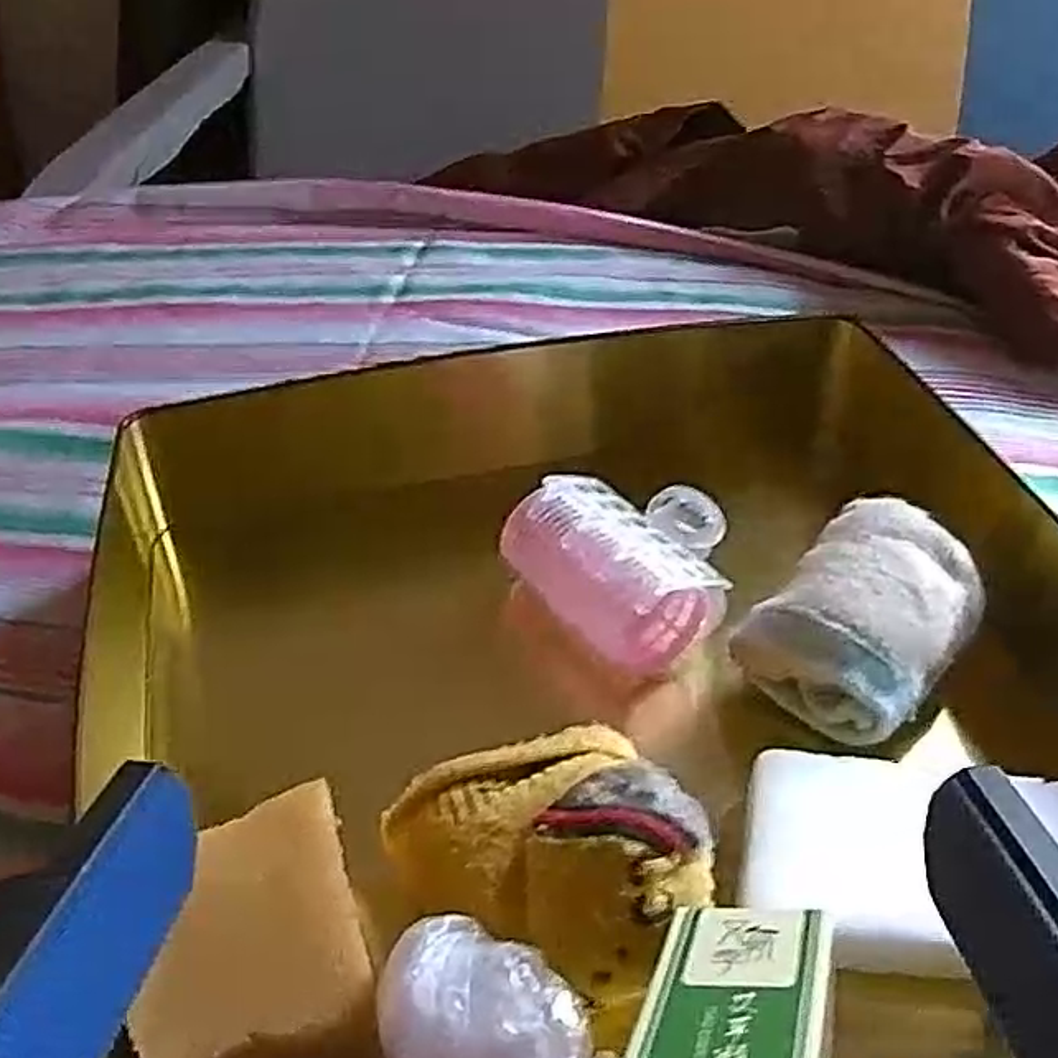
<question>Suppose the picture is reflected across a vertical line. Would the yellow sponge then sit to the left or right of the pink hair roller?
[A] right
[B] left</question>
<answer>[A] right</answer>
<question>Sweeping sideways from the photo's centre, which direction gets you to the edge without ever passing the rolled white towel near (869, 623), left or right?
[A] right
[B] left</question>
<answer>[B] left</answer>
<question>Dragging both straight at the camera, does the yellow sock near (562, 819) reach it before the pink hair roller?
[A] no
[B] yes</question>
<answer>[B] yes</answer>
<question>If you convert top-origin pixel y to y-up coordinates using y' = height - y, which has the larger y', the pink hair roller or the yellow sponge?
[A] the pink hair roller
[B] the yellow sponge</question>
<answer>[A] the pink hair roller</answer>
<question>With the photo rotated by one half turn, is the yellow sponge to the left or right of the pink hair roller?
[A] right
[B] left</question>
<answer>[A] right</answer>
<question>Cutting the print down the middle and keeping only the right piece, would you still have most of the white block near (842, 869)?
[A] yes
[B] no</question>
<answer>[A] yes</answer>
